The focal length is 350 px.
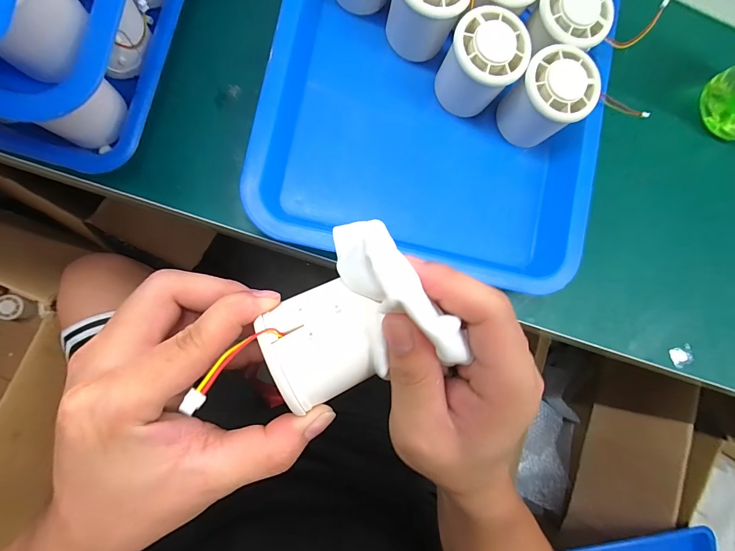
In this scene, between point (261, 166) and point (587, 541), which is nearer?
point (261, 166)

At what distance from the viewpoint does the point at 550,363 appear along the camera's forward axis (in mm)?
1001

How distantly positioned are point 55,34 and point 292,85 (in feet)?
0.45

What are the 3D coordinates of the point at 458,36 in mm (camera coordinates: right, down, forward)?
(64, -169, 250)

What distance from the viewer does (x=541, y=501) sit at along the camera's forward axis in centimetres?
89.6

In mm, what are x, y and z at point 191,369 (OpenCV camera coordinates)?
(-71, 38, 143)

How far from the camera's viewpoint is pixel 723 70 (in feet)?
1.06

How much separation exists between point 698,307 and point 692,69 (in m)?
0.22

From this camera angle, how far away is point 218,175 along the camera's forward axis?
0.28 meters

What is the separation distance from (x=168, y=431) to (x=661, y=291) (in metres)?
0.39

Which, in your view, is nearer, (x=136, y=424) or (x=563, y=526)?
(x=136, y=424)

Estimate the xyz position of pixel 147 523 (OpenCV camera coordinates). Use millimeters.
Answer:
(-88, 100, 142)

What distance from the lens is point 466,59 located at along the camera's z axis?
0.25m

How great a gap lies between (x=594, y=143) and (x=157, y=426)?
34.4 cm

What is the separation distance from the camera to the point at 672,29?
1.042 ft

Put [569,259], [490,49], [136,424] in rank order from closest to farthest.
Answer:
[136,424]
[490,49]
[569,259]

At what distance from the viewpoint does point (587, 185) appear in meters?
0.28

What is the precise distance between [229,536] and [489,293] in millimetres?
321

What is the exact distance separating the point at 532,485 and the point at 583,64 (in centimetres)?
99.0

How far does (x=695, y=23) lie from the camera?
31.2 centimetres

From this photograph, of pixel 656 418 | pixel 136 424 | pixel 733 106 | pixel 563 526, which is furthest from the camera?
pixel 563 526

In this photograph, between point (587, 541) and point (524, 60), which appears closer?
point (524, 60)

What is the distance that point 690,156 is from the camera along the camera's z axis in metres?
0.34
